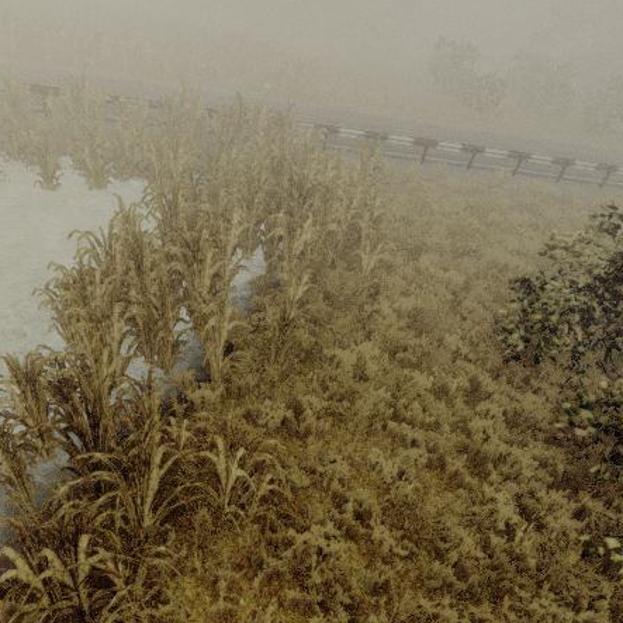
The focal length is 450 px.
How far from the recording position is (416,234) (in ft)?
40.6

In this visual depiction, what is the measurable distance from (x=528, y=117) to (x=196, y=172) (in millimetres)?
27314

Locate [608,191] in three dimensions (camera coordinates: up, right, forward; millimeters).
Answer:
(4869, 12184, 20876)

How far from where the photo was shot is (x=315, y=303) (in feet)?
28.1

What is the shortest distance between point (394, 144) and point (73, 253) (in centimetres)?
1469

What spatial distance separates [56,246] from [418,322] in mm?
8297

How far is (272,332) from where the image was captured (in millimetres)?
6510

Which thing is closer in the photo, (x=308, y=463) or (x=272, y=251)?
(x=308, y=463)

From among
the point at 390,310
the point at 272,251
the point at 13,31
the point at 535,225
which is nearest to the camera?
the point at 390,310

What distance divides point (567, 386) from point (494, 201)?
883 cm

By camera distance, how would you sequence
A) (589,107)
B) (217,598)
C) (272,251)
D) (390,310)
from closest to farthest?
1. (217,598)
2. (390,310)
3. (272,251)
4. (589,107)

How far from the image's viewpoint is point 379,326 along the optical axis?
8532 mm

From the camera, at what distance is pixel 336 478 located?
5.54 meters

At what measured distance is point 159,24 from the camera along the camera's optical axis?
114ft

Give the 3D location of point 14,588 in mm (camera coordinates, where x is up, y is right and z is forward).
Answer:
(-2168, -2315, 3121)

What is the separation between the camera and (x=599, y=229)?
324 inches

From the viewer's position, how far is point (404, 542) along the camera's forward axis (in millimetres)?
5260

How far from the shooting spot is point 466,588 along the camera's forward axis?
5.03 m

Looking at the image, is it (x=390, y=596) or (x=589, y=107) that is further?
(x=589, y=107)

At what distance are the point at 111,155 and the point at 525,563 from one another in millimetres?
12915

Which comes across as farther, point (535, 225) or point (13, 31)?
point (13, 31)

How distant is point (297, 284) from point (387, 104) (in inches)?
944
